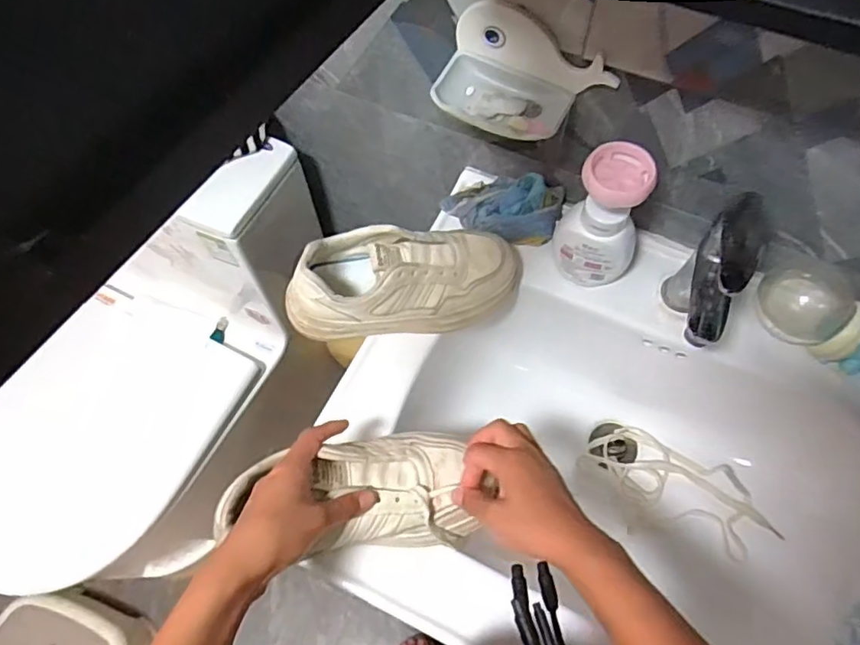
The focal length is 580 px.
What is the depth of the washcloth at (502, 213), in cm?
66.4
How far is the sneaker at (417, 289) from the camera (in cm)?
59.7
